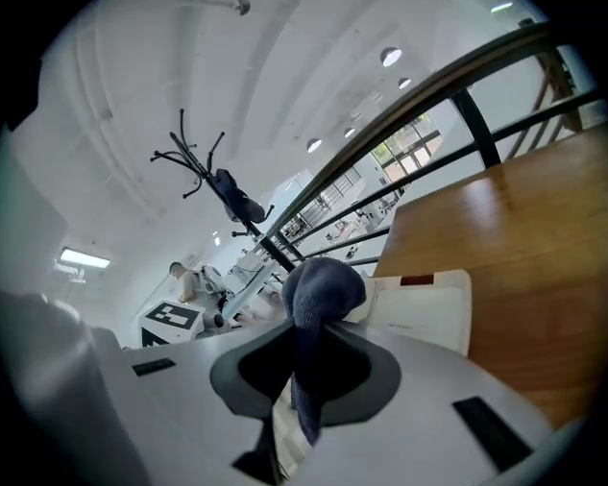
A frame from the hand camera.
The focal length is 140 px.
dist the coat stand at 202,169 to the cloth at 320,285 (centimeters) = 74
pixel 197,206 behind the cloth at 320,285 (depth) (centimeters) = 334
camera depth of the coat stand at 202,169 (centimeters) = 54
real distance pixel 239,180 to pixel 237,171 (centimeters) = 30
